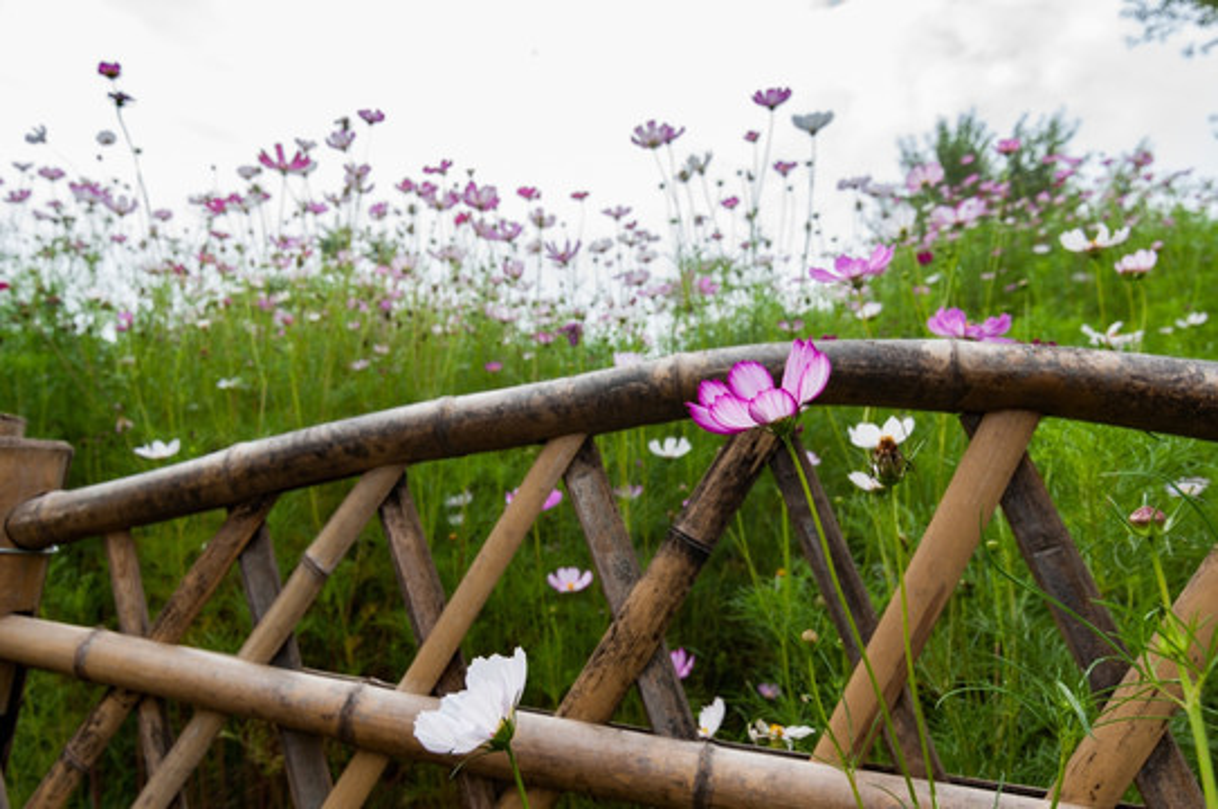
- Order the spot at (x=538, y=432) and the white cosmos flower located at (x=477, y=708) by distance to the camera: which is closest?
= white cosmos flower located at (x=477, y=708)
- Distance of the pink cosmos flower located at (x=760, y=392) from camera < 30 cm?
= no
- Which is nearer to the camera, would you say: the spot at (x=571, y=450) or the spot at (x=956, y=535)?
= spot at (x=956, y=535)
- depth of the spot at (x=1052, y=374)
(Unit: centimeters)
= 60.7
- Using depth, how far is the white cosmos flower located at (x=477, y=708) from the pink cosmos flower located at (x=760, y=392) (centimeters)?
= 21.0
